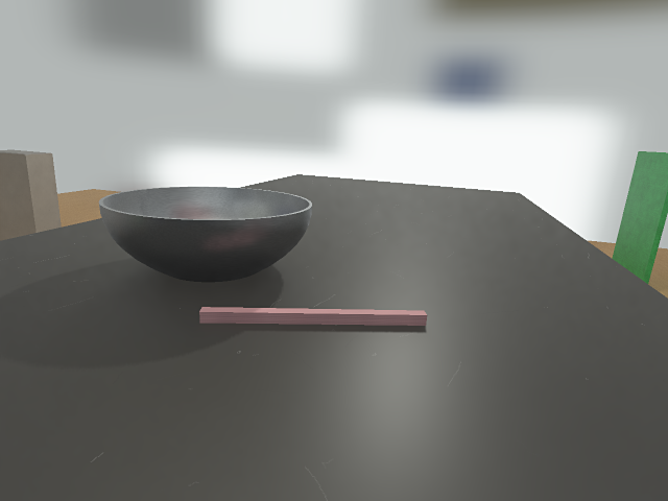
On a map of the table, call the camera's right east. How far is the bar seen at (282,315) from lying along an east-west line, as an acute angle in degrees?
roughly 5 degrees

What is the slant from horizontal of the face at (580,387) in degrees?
roughly 0 degrees

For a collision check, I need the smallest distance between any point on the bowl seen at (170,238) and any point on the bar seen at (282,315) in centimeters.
roughly 4.2 centimetres

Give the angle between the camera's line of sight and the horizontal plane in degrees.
roughly 16 degrees

